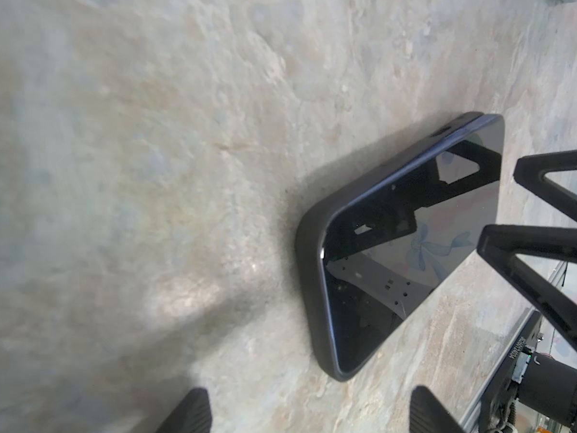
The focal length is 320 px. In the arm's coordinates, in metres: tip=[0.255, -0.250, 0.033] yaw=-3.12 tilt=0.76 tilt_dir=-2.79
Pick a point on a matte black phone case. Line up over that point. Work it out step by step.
Matte black phone case: at (309, 267)
Spot straight below the gripper: (258, 361)
Gap right in the picture ≈ 0.016 m
Gap up in the picture ≈ 0.031 m
Picture right, in the arm's axes = (cos(yaw), sin(yaw)) = (cos(-3.12), sin(-3.12)) = (-1.000, -0.022)
Picture up, in the arm's axes = (-sin(yaw), cos(yaw)) = (0.022, -1.000)
Move = gap right * picture right + gap up * picture up = 0.016 * (-1.000, -0.022) + 0.031 * (0.022, -1.000) = (-0.015, -0.031) m
Target = tip + move = (0.255, -0.250) + (-0.015, -0.031) = (0.240, -0.281) m
Distance to move = sqrt((-0.015)^2 + (-0.031)^2) = 0.034 m
Already lined up (within 0.02 m)? 0.034 >= 0.02, so no
